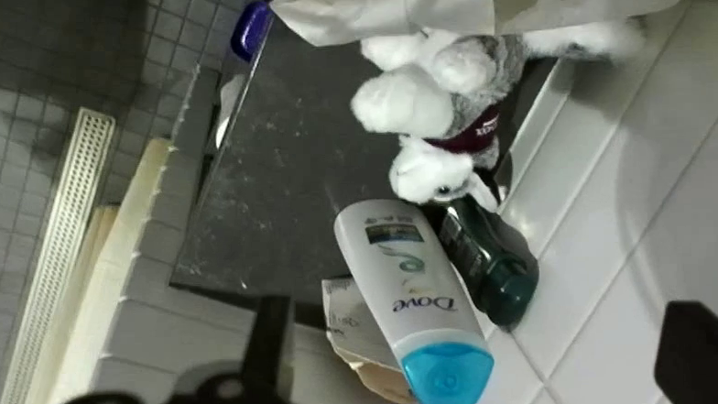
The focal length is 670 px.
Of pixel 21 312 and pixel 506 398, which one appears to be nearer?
pixel 506 398

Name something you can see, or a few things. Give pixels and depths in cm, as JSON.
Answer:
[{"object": "white-and-grey doll", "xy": [414, 98], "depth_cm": 42.7}]

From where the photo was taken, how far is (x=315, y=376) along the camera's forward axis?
50.4 cm

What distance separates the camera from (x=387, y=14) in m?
0.315

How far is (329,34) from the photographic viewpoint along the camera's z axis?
1.119 ft

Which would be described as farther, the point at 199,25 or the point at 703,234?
the point at 199,25

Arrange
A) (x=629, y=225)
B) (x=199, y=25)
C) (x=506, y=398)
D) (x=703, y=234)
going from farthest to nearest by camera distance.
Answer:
1. (x=199, y=25)
2. (x=506, y=398)
3. (x=629, y=225)
4. (x=703, y=234)

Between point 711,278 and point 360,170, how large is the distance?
271mm

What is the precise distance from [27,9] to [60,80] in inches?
5.29

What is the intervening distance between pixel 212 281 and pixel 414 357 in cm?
23.2

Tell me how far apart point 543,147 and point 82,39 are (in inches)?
42.37

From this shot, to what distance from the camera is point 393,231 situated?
1.579 feet

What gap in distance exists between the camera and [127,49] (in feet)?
4.324

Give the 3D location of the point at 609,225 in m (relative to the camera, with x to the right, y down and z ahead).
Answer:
(0.147, 0.014, 0.394)

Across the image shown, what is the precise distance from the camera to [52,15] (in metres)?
1.280

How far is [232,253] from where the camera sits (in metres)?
0.529

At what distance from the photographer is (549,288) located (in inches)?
16.81

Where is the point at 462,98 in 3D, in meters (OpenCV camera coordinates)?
(0.066, -0.066, 0.435)
